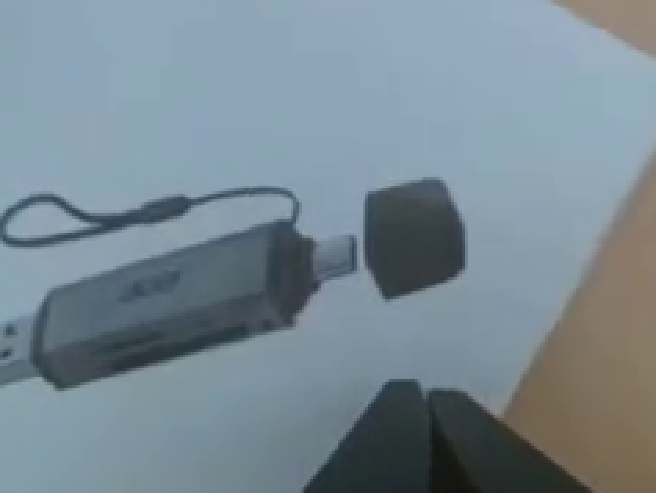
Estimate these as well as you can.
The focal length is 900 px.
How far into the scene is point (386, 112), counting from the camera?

around 0.123 m

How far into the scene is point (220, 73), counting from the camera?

around 0.124 m

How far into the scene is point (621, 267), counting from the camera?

around 0.123 m

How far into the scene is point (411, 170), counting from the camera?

around 0.122 m

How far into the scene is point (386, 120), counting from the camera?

around 0.123 m

